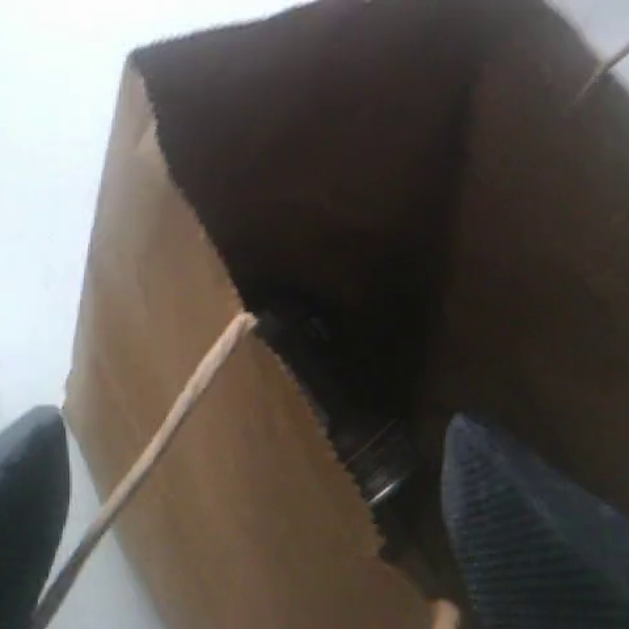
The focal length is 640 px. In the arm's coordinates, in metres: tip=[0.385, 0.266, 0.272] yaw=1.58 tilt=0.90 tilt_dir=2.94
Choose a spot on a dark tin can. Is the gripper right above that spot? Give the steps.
Dark tin can: pixel (383, 464)
Going straight down, the gripper lands at: (115, 589)
Offset right in the picture ≈ 0.016 m
Offset up in the picture ≈ -0.005 m (measured in the arm's xy plane; from this camera angle, the point appears above the landing spot)
Picture right, in the arm's axes = (cos(yaw), sin(yaw)) = (cos(1.58), sin(1.58)) = (-0.009, 1.000)
Picture up, in the arm's axes = (-sin(yaw), cos(yaw)) = (-1.000, -0.009)
Move = offset right × picture right + offset up × picture up = 0.016 × (-0.009, 1.000) + (-0.005) × (-1.000, -0.009) = (0.005, 0.016) m
New position = tip + move = (0.385, 0.266) + (0.005, 0.016) = (0.390, 0.282) m
Length of the move = √(0.005² + 0.016²) = 0.017 m
Lined up (within 0.02 m)? 0.017 < 0.02, so yes
